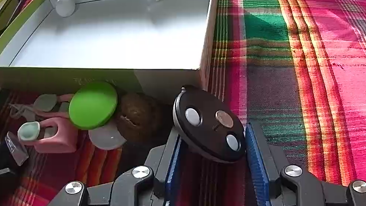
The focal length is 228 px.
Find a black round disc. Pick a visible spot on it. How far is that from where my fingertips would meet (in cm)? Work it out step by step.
Where the fingertips would meet: pixel (215, 133), depth ≈ 12.9 cm
Black round disc: pixel (210, 124), depth ≈ 10.6 cm
Ahead = object depth − fingertip depth = 10.6 − 12.9 = -2.3 cm
Right of the fingertips ≈ -0.3 cm
Down from the fingertips ≈ -1.1 cm
Total distance = √(ahead² + right² + down²) = √((-2.3)² + (-0.3)² + (-1.1)²) = 2.6 cm
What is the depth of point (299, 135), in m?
0.125
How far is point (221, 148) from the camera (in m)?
0.100
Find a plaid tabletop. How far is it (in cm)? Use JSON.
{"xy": [344, 52], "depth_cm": 16.6}
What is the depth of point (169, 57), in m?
0.171
